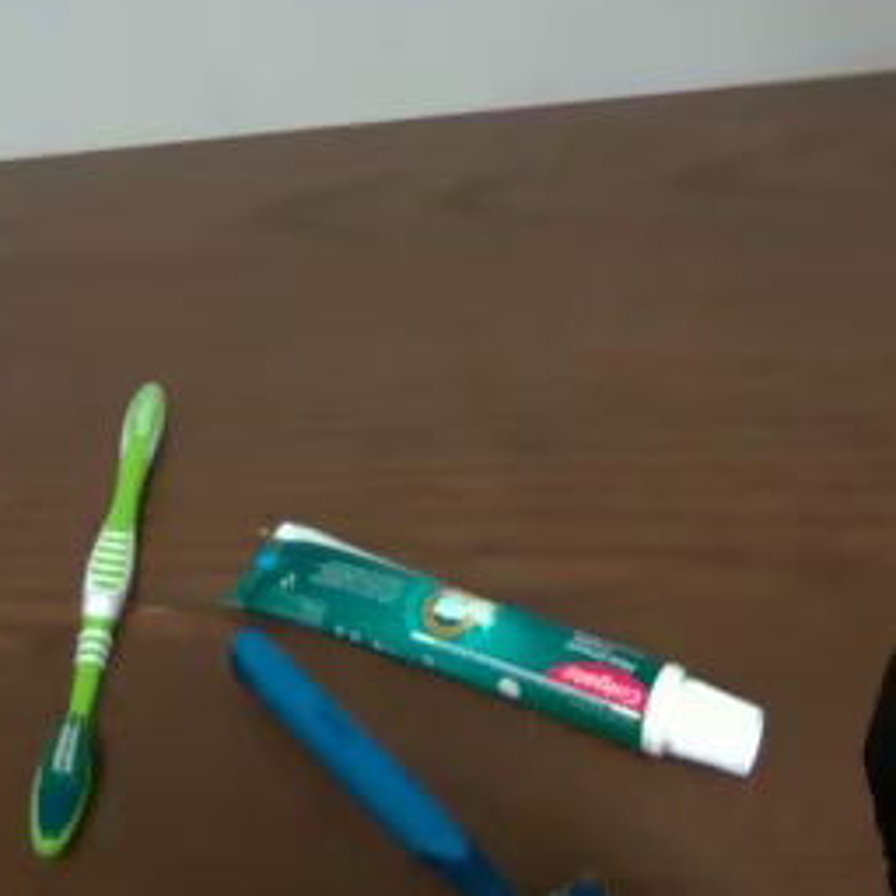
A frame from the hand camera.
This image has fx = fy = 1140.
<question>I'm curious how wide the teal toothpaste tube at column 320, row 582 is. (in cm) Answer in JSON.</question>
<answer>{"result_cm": 2.2}</answer>
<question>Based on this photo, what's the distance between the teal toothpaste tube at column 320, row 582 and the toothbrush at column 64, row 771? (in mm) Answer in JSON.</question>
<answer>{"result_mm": 83}</answer>
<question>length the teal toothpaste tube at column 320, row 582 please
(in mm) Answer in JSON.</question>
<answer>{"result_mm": 140}</answer>
